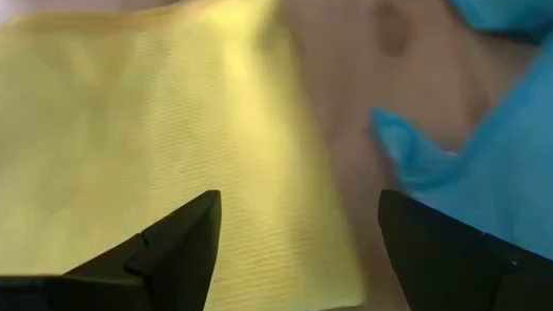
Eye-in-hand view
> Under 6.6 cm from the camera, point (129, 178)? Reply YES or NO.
NO.
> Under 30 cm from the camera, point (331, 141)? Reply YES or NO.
YES.
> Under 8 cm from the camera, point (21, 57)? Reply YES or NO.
NO.
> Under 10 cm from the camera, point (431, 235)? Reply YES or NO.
YES.
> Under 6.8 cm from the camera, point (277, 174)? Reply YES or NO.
NO.
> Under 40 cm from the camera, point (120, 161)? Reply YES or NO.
YES.
